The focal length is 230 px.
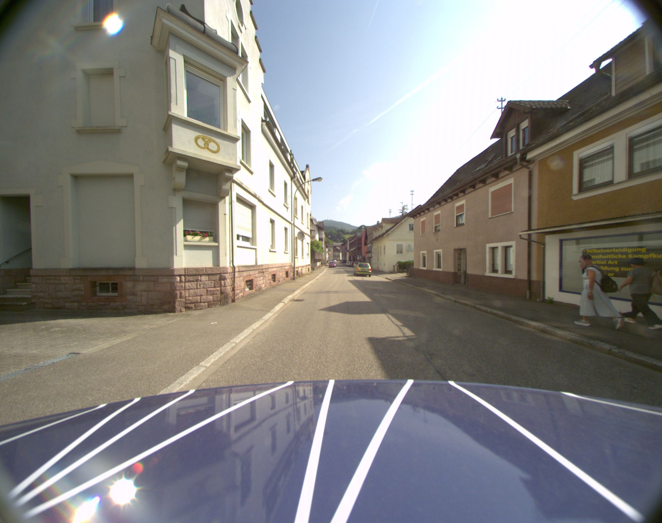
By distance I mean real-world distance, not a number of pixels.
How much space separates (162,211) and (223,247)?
74.9 inches

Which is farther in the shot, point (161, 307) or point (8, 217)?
point (8, 217)

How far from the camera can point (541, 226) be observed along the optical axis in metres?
8.25

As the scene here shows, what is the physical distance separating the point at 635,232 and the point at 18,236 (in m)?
17.6

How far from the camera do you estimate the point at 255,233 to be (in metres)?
10.7

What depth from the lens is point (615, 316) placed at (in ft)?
16.2

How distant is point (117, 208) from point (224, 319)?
4.65 metres

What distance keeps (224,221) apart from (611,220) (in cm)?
1116

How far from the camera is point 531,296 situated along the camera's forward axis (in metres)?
8.61

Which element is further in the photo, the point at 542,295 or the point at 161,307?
the point at 542,295

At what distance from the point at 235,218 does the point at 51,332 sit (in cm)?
561

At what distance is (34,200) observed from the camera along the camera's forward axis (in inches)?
269

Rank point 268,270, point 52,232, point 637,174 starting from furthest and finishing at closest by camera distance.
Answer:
1. point 268,270
2. point 52,232
3. point 637,174

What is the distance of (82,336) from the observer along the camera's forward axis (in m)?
5.22

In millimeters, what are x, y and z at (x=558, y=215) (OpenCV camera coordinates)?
(7442, -1579, 7648)

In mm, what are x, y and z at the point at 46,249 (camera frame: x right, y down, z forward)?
(-8457, -442, 6880)

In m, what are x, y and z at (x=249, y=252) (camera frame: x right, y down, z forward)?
(-3.58, -0.50, 10.07)

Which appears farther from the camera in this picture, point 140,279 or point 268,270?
point 268,270

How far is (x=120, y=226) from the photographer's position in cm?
694

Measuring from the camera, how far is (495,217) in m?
10.6

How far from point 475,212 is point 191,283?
43.0 feet

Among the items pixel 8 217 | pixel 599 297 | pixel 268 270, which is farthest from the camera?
pixel 268 270

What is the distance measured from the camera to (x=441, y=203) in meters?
15.4
